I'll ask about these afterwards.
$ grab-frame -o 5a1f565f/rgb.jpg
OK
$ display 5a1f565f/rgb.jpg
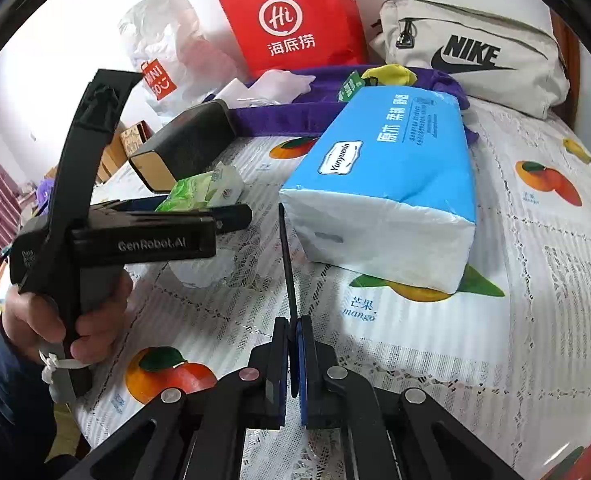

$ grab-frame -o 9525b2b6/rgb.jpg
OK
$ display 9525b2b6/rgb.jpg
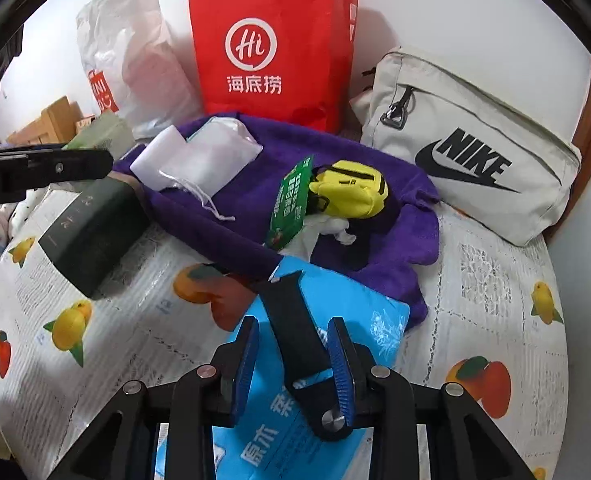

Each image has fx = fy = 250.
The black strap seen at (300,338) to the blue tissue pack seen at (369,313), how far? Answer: Approx. 40 mm
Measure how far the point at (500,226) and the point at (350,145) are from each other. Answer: Approx. 230 mm
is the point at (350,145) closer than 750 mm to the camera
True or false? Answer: True
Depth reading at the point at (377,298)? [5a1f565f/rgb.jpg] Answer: Approx. 121 mm
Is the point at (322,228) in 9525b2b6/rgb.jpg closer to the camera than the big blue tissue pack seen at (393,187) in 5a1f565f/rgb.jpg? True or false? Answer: False
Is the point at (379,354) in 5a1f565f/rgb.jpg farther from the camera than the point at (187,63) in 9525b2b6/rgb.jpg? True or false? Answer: False
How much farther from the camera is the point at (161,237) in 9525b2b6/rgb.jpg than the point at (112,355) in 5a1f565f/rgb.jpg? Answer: 101 mm
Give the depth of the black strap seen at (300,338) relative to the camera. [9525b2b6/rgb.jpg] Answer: Approx. 118 mm
